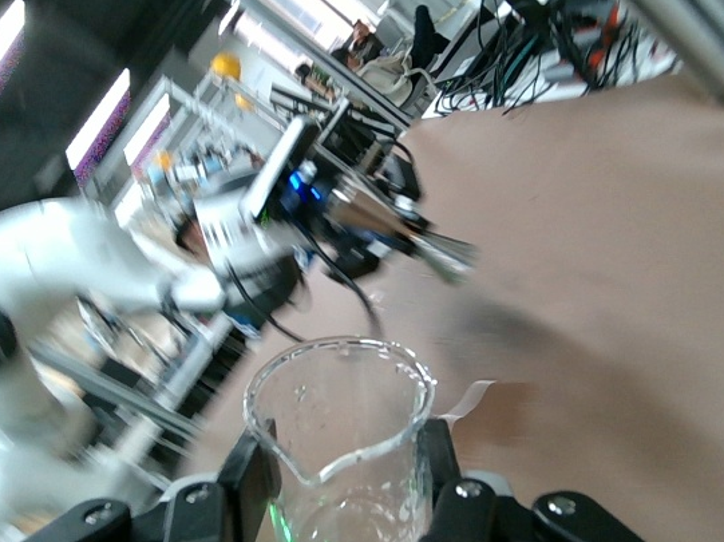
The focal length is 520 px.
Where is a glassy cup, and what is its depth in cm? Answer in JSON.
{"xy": [344, 402], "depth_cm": 16.4}
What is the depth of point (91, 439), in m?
0.937
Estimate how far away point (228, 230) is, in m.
0.436
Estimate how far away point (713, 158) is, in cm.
45.8
